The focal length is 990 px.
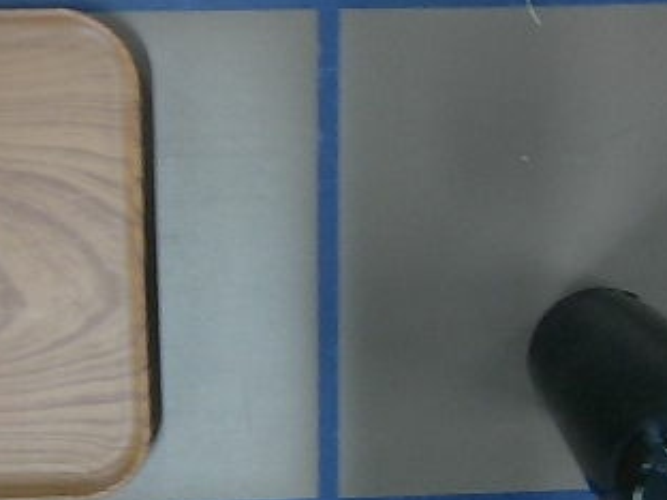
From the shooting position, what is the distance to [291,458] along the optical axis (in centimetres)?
47.4

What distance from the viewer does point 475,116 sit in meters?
0.444

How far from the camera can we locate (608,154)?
1.469 ft

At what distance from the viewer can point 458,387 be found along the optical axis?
469 millimetres

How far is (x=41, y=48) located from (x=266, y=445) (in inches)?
8.19

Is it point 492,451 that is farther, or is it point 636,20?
point 492,451

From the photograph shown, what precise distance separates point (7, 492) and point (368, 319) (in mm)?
190

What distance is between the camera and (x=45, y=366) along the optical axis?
462 millimetres

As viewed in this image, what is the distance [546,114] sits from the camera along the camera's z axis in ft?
1.456

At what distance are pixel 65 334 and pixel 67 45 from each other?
0.130 m

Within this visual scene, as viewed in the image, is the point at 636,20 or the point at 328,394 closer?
the point at 636,20

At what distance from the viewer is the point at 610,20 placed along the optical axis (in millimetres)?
436

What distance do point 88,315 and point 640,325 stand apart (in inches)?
9.57

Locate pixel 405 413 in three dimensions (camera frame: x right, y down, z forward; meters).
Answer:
(0.034, 0.078, 0.471)

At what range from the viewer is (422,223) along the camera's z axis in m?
0.453

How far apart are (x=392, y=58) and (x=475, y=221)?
8.3 cm

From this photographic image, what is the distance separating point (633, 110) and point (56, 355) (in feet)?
0.940

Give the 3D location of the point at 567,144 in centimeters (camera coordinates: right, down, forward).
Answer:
(10.6, -4.8, 44.6)

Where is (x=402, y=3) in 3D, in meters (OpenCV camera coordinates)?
(0.031, -0.108, 0.434)

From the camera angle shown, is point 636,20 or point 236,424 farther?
point 236,424

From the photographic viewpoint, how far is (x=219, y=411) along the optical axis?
469 millimetres
